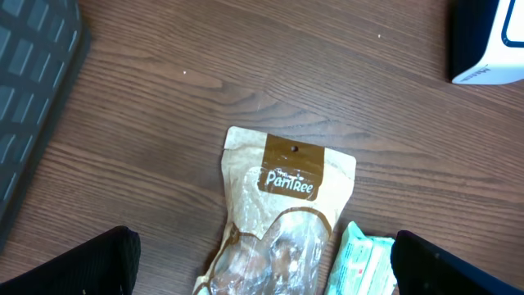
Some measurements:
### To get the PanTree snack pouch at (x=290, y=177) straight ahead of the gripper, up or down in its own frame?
In the gripper frame, the vertical direction toward the PanTree snack pouch at (x=290, y=177) is down.

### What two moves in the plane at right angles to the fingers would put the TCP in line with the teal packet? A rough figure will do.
The offset is 11 centimeters to the right and 18 centimeters down.

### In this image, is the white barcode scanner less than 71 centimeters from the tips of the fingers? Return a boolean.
True

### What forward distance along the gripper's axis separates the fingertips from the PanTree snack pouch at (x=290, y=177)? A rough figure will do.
17 centimeters ahead.

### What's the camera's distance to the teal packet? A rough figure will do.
It's roughly 29 centimeters from the lens.

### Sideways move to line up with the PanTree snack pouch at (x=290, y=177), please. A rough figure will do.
Just about 3 centimeters to the right.

